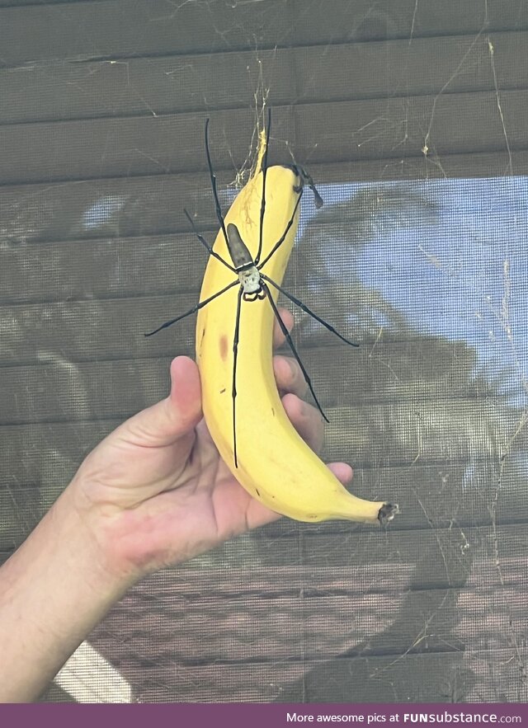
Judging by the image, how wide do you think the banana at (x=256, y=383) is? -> Something like 4 cm.
